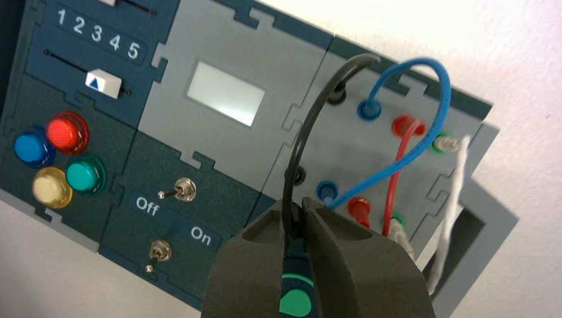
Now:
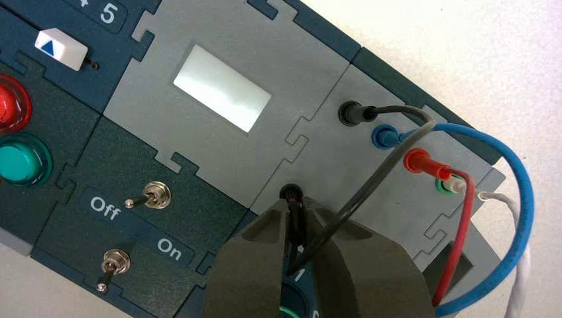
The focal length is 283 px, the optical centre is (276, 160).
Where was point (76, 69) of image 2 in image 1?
[115, 97]
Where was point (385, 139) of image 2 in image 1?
[369, 111]
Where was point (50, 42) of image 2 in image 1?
[95, 79]
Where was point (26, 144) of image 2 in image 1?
[87, 161]
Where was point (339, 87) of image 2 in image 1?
[321, 73]
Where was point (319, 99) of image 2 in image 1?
[305, 87]
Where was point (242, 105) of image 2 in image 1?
[243, 104]
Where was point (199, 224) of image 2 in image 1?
[222, 211]
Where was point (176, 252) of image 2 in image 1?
[206, 237]
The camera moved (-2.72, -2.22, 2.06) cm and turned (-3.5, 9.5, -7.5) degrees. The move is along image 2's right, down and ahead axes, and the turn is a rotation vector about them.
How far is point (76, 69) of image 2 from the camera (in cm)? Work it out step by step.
In image 1: (115, 97)
Lens distortion: small
Without the rotation = (115, 97) rotated by (3.5, -9.5, 7.5) degrees = (55, 43)
Disparity in y = 43 − 69 = -26 px
Pixels from centre = 43 − 160 = -117 px
Depth = (focal length × move down − pixels from centre × move ahead) ÷ disparity = (283 × (-2.22) − (-117) × 2.06) ÷ (-26) = (-628.26 − (-241.02)) ÷ (-26) = -387.24 ÷ (-26) = 14.9 cm
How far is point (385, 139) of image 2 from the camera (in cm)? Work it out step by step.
In image 1: (369, 111)
Lens distortion: small
Without the rotation = (369, 111) rotated by (3.5, -9.5, 7.5) degrees = (327, 105)
Disparity in x = 327 − 385 = -58 px
Pixels from centre = 327 − 276 = 51 px
Depth = (focal length × move right − pixels from centre × move ahead) ÷ disparity = (283 × (-2.72) − 51 × 2.06) ÷ (-58) = (-769.76 − 105.06) ÷ (-58) = -874.82 ÷ (-58) = 15.1 cm
